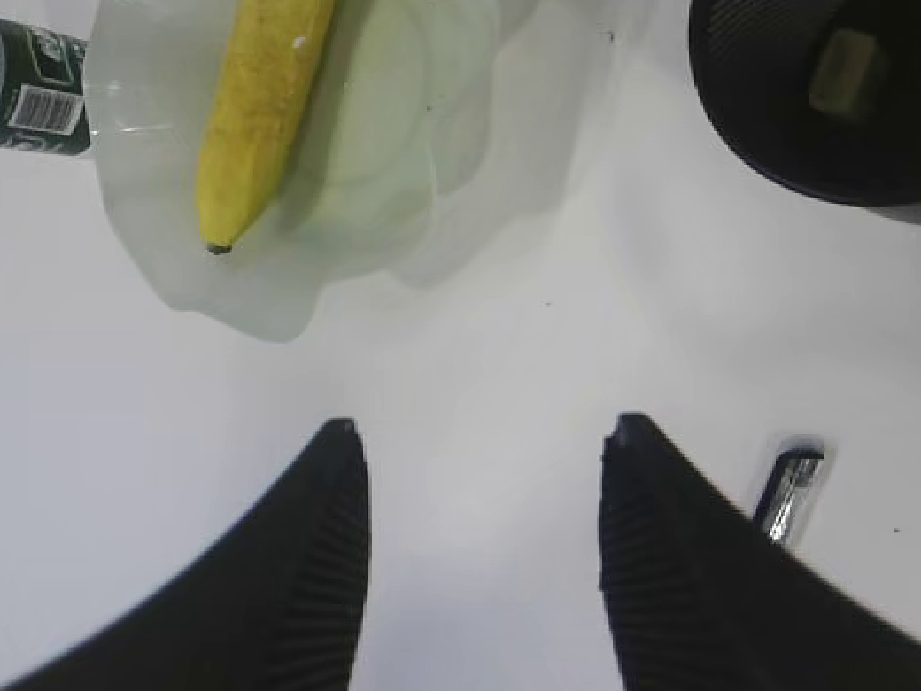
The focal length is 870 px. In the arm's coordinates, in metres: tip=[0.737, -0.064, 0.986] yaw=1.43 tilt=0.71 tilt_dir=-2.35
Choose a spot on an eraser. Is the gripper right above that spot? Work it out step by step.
Eraser: pixel (843, 66)
Where the gripper would land: (806, 322)
Offset right in the picture ≈ 0.017 m
Offset up in the picture ≈ 0.075 m
Picture right, in the arm's axes = (cos(yaw), sin(yaw)) = (cos(1.43), sin(1.43)) = (0.140, 0.990)
Picture up, in the arm's axes = (-sin(yaw), cos(yaw)) = (-0.990, 0.140)
Move = offset right × picture right + offset up × picture up = 0.017 × (0.140, 0.990) + 0.075 × (-0.990, 0.140) = (-0.072, 0.027) m
New position = tip + move = (0.737, -0.064) + (-0.072, 0.027) = (0.665, -0.037) m
Distance to move = √((-0.072)² + 0.027²) = 0.077 m
Lined up (within 0.02 m)? 0.077 ≥ 0.02, so no
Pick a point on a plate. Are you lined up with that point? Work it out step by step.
Plate: pixel (431, 133)
Where the gripper would land: (806, 322)
Offset right in the picture ≈ -0.152 m
Offset up in the picture ≈ 0.071 m
Picture right, in the arm's axes = (cos(yaw), sin(yaw)) = (cos(1.43), sin(1.43)) = (0.140, 0.990)
Picture up, in the arm's axes = (-sin(yaw), cos(yaw)) = (-0.990, 0.140)
Move = offset right × picture right + offset up × picture up = -0.152 × (0.140, 0.990) + 0.071 × (-0.990, 0.140) = (-0.092, -0.141) m
New position = tip + move = (0.737, -0.064) + (-0.092, -0.141) = (0.645, -0.205) m
Distance to move = √((-0.092)² + (-0.141)²) = 0.168 m
Lined up (within 0.02 m)? 0.168 ≥ 0.02, so no
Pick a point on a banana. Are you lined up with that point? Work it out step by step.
Banana: pixel (271, 45)
Where the gripper would land: (806, 322)
Offset right in the picture ≈ -0.210 m
Offset up in the picture ≈ 0.110 m
Picture right, in the arm's axes = (cos(yaw), sin(yaw)) = (cos(1.43), sin(1.43)) = (0.140, 0.990)
Picture up, in the arm's axes = (-sin(yaw), cos(yaw)) = (-0.990, 0.140)
Move = offset right × picture right + offset up × picture up = -0.210 × (0.140, 0.990) + 0.110 × (-0.990, 0.140) = (-0.138, -0.193) m
New position = tip + move = (0.737, -0.064) + (-0.138, -0.193) = (0.599, -0.257) m
Distance to move = √((-0.138)² + (-0.193)²) = 0.237 m
Lined up (within 0.02 m)? 0.237 ≥ 0.02, so no
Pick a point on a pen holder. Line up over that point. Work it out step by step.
Pen holder: pixel (882, 45)
Where the gripper would land: (806, 322)
Offset right in the picture ≈ 0.022 m
Offset up in the picture ≈ 0.086 m
Picture right, in the arm's axes = (cos(yaw), sin(yaw)) = (cos(1.43), sin(1.43)) = (0.140, 0.990)
Picture up, in the arm's axes = (-sin(yaw), cos(yaw)) = (-0.990, 0.140)
Move = offset right × picture right + offset up × picture up = 0.022 × (0.140, 0.990) + 0.086 × (-0.990, 0.140) = (-0.082, 0.034) m
New position = tip + move = (0.737, -0.064) + (-0.082, 0.034) = (0.655, -0.030) m
Distance to move = √((-0.082)² + 0.034²) = 0.089 m
Lined up to begin with (within 0.02 m)? 0.089 ≥ 0.02, so no
